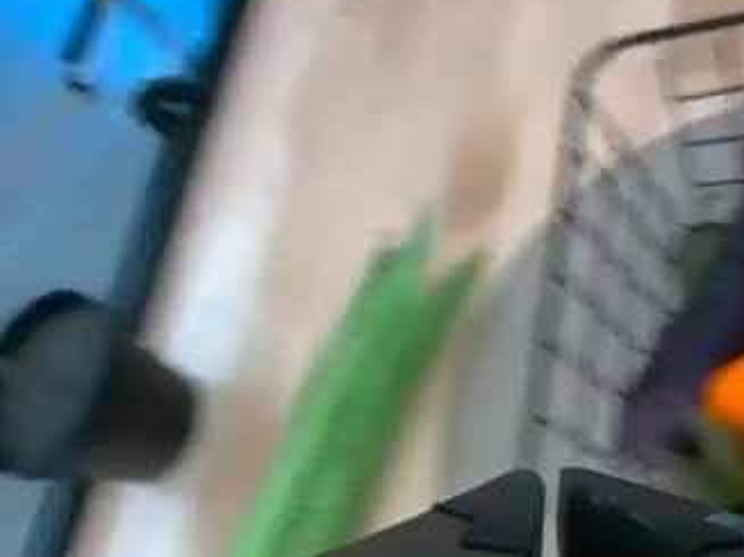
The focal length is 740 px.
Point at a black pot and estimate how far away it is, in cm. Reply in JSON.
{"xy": [80, 412], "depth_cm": 44.6}
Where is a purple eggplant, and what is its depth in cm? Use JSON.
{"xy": [713, 330], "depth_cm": 31.7}
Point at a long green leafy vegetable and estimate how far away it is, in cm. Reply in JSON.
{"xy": [353, 398], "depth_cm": 42.7}
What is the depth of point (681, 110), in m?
0.501
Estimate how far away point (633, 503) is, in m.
0.080
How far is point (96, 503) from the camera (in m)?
0.530
